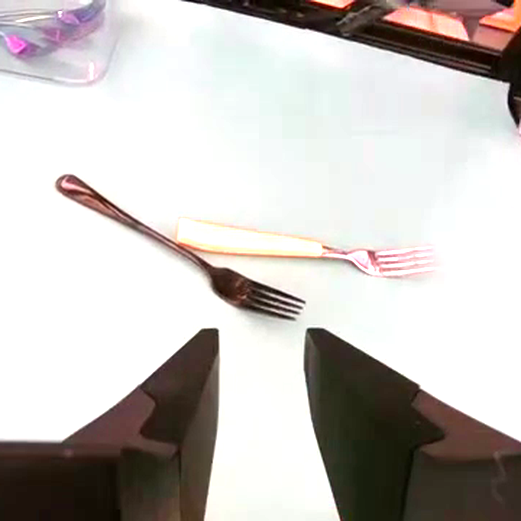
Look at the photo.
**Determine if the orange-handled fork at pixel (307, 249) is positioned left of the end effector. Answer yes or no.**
No

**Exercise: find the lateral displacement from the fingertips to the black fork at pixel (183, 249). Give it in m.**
left by 0.035

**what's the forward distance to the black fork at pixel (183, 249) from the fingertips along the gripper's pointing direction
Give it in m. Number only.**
0.226

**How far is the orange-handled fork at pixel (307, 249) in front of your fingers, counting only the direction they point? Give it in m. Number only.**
0.240

